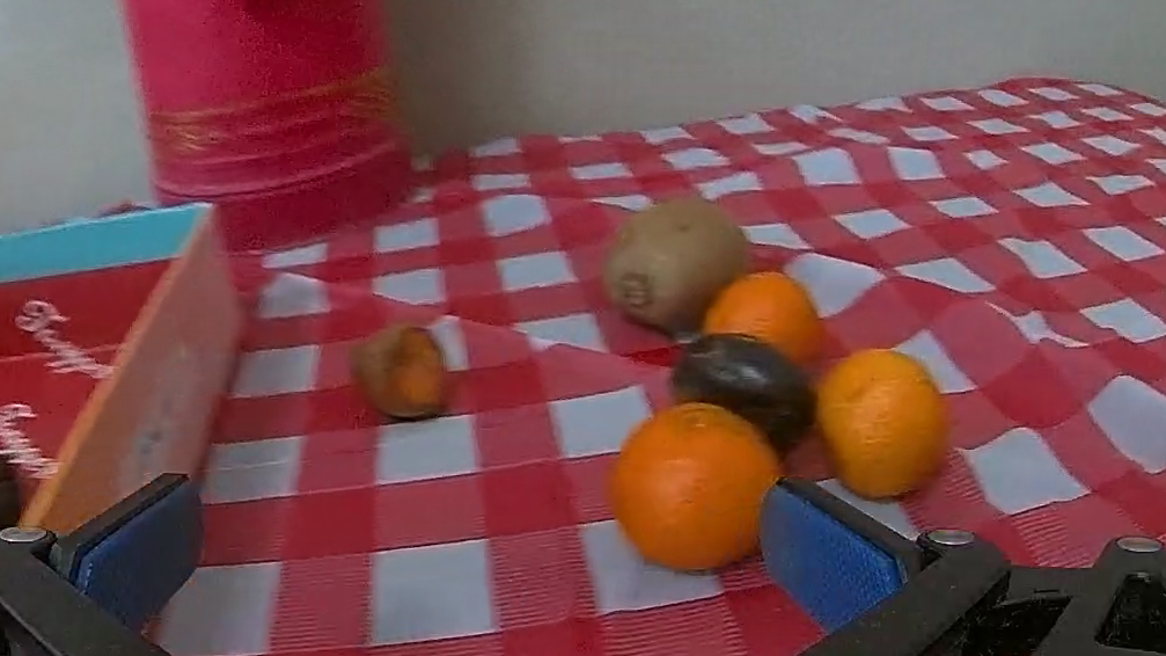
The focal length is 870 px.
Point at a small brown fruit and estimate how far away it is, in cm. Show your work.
Pixel: (397, 365)
Edges: (391, 327), (409, 418)
Size in pixels = √((409 - 391)² + (418 - 327)²) = 93 px
True size ≈ 3.0 cm
Depth = focal length · true size / size in pixels = 870 · 3.0 / 93 = 28.1 cm
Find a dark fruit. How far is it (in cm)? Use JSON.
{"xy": [731, 371], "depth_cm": 21.7}
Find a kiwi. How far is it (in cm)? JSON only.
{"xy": [680, 250], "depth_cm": 29.6}
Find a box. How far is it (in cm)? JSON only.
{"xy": [81, 344], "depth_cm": 34.6}
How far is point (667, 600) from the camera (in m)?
0.193
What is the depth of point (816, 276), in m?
0.324
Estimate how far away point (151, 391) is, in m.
0.229
